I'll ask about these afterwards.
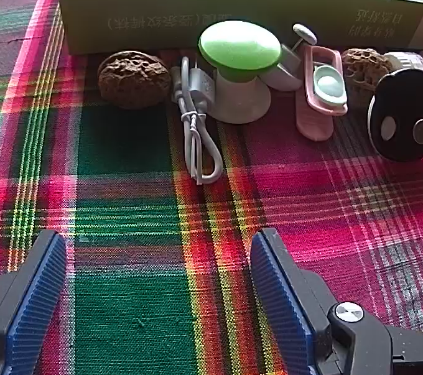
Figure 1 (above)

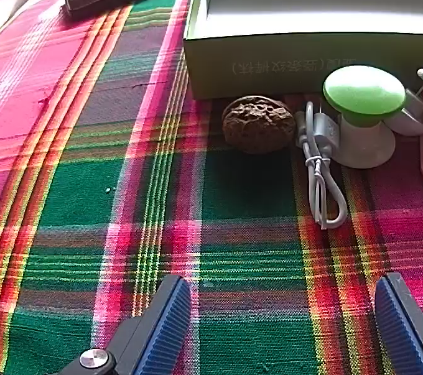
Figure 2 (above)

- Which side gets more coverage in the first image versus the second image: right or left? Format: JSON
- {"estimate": "right"}
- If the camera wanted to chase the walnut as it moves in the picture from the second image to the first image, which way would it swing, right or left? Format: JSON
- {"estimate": "left"}
